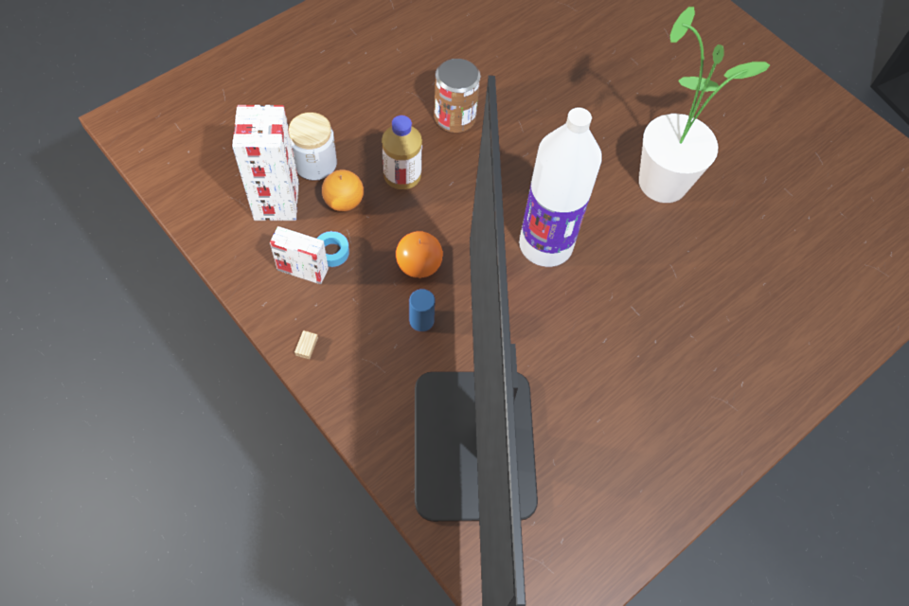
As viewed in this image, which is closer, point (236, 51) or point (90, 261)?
point (236, 51)

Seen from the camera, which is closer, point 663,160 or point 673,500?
point 673,500

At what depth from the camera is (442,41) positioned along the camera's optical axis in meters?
1.585

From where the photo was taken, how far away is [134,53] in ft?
7.740

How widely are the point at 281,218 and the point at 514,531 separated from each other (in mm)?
805

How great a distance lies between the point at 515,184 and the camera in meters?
1.439

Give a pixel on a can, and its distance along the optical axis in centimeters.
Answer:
[456, 95], 139.5 centimeters

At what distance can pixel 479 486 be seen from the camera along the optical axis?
1.067m

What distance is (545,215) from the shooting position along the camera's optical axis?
1247 mm

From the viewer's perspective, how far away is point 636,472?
3.980 ft

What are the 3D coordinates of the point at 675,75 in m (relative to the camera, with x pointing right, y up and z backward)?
(0.408, 0.420, -1.571)

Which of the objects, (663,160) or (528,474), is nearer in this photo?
(528,474)

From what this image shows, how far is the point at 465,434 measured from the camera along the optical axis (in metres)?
1.217

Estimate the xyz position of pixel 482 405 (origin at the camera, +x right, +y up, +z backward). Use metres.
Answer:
(0.034, -0.124, -1.027)

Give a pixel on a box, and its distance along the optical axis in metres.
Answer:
(299,255), 1.270 metres

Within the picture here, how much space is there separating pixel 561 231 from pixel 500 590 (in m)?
0.609

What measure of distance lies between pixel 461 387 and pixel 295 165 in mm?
470

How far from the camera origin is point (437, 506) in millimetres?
1167

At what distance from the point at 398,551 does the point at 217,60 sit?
1.026m
